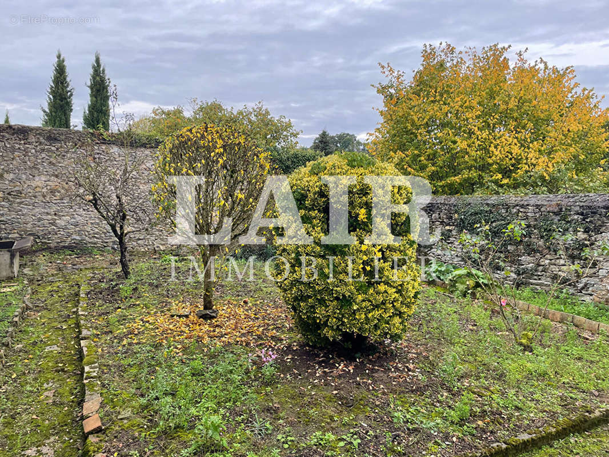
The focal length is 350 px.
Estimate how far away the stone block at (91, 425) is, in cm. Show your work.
Endpoints: (82, 427), (101, 421)
Real span ≈ 14.8 cm
Span in pixels = √((101 − 82)² + (427 − 421)²) = 20 px
Depth = focal length × real span / span in pixels = 350 × 14.8 / 20 = 259.0 cm
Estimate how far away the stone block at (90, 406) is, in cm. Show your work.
Endpoints: (82, 407), (101, 400)
Real span ≈ 16.9 cm
Span in pixels = √((101 − 82)² + (407 − 400)²) = 20 px
Depth = focal length × real span / span in pixels = 350 × 16.9 / 20 = 295.7 cm
